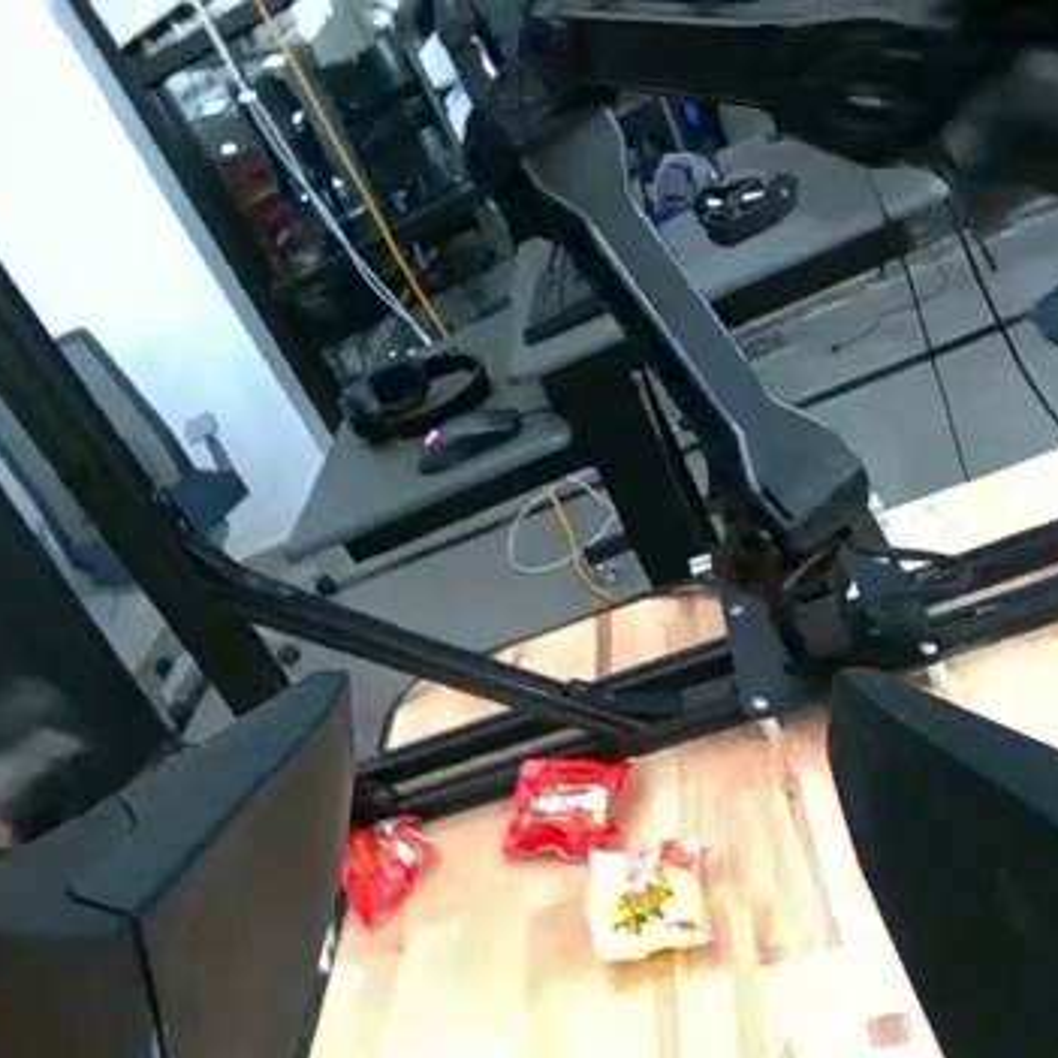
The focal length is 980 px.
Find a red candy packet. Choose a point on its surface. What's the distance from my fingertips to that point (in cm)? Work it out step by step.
Where the fingertips would meet: at (608, 707), depth ≈ 10.9 cm
Red candy packet: at (565, 827), depth ≈ 61.6 cm
Forward = object depth - fingertip depth = 61.6 - 10.9 = 50.7 cm
Right of the fingertips ≈ 2.2 cm
Down from the fingertips ≈ 16.2 cm
Total distance = sqrt(forward^2 + right^2 + down^2) = sqrt(50.7^2 + 2.2^2 + 16.2^2) = 53.3 cm
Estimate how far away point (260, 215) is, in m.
3.522
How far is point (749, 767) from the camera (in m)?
0.604
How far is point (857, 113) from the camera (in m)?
0.350
